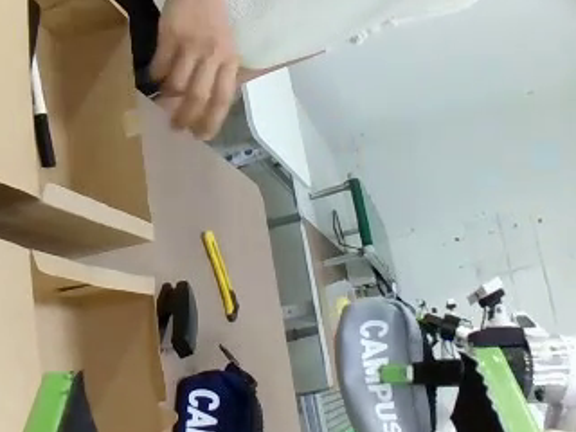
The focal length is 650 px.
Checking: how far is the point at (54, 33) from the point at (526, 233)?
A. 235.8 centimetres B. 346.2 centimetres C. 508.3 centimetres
B
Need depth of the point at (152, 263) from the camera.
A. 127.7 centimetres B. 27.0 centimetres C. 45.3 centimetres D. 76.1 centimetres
D
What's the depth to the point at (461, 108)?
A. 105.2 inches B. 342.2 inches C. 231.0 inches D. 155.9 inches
D
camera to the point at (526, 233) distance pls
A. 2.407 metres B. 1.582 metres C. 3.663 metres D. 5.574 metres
C
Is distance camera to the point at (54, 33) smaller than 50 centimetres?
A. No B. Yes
A
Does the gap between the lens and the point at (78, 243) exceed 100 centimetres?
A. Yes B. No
B
